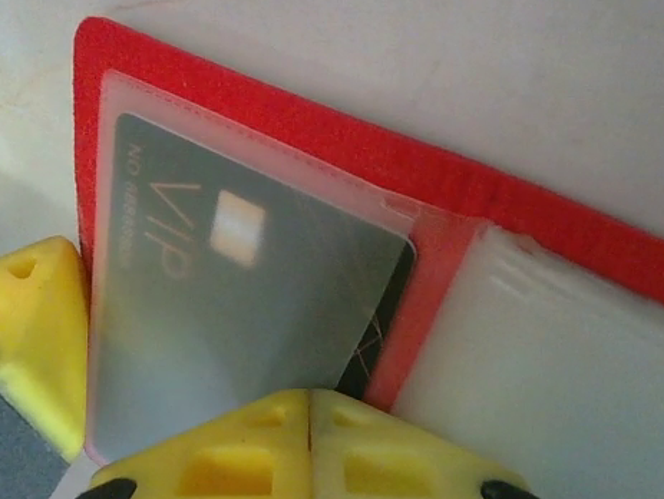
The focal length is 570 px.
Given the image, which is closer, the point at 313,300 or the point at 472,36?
the point at 472,36

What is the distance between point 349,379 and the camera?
0.302 ft

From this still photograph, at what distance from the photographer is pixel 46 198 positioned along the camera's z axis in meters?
0.123

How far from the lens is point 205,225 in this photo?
9.8 centimetres

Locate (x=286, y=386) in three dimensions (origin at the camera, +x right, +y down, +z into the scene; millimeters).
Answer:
(-8, 24, 101)

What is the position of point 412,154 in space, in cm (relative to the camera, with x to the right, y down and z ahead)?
(1.0, -1.3, 7.4)

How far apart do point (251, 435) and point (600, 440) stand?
0.045 metres

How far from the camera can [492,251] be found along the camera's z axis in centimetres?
7.4

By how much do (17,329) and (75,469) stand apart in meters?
0.084

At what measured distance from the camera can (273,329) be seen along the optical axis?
0.098 m

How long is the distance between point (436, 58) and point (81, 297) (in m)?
0.088

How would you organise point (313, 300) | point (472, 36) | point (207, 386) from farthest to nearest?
1. point (207, 386)
2. point (313, 300)
3. point (472, 36)

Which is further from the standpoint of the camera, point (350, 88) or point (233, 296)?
point (233, 296)

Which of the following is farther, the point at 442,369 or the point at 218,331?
the point at 218,331

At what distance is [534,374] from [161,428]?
0.084m

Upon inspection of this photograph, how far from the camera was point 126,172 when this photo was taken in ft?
0.338

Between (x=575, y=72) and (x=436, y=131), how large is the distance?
0.018 meters

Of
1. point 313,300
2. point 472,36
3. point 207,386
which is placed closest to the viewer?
point 472,36

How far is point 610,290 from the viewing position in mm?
69

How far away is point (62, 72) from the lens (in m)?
0.107

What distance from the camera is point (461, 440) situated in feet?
0.282

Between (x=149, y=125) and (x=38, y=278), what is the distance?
35 millimetres

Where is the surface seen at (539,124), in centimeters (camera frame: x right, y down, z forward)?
(2.5, -1.5, 6.7)
